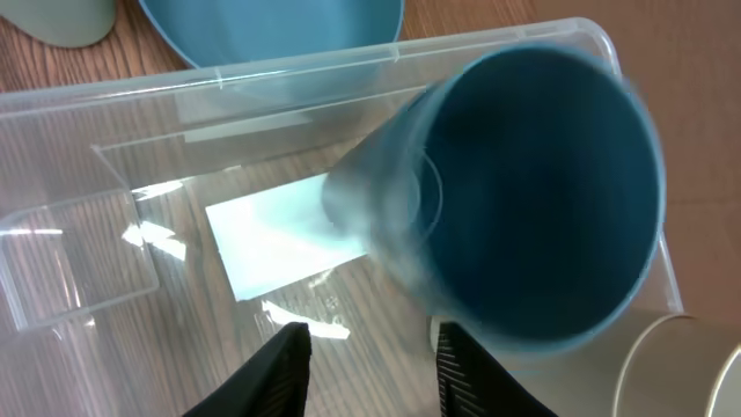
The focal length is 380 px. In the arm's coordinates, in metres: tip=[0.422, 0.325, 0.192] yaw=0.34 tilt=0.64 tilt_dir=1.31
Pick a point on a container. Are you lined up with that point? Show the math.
Container: at (70, 104)
Going straight down, the gripper lands at: (266, 275)
Offset right in the picture ≈ -0.085 m
Offset up in the picture ≈ 0.072 m
Picture right, in the arm's axes = (cos(yaw), sin(yaw)) = (cos(0.34), sin(0.34)) = (0.943, 0.333)
Picture up, in the arm's axes = (-sin(yaw), cos(yaw)) = (-0.333, 0.943)
Move = offset right × picture right + offset up × picture up = -0.085 × (0.943, 0.333) + 0.072 × (-0.333, 0.943) = (-0.104, 0.040) m
New position = tip + move = (0.422, 0.325) + (-0.104, 0.040) = (0.318, 0.365) m
Distance to move = √((-0.104)² + 0.040²) = 0.111 m
Lined up (within 0.02 m)? 0.111 ≥ 0.02, so no
